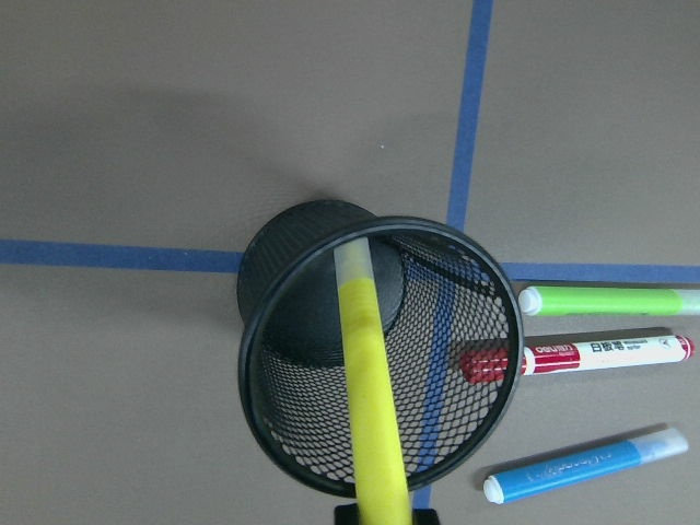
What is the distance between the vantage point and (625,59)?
25.7cm

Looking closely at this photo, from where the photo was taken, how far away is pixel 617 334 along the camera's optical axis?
0.961ft

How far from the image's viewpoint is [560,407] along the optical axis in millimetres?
292

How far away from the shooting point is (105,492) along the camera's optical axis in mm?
236

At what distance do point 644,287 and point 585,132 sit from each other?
99mm

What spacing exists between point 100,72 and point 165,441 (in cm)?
16.4

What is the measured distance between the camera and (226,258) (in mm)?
228

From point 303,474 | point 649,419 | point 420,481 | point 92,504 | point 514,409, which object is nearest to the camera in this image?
point 303,474

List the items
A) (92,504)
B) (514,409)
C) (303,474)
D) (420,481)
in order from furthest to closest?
(514,409) → (92,504) → (420,481) → (303,474)

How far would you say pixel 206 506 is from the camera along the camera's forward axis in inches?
9.85

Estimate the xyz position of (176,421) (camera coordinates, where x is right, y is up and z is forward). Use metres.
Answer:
(-0.081, -0.074, 0.238)

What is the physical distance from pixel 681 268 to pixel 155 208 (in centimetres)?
28.8

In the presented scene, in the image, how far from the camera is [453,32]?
23.3cm

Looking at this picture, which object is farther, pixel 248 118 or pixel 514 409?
pixel 514 409

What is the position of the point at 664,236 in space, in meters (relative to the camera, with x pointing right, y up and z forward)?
(0.178, 0.016, 0.286)

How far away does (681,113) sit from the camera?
0.893 feet

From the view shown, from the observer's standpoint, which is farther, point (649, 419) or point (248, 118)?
point (649, 419)

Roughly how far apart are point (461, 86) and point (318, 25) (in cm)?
7.1

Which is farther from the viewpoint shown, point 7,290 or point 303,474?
point 7,290

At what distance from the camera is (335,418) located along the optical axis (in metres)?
0.209

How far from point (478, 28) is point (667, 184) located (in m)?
0.140

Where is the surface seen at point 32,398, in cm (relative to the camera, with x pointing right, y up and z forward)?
(-13.8, -5.8, 21.9)

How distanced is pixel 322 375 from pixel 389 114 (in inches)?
4.96
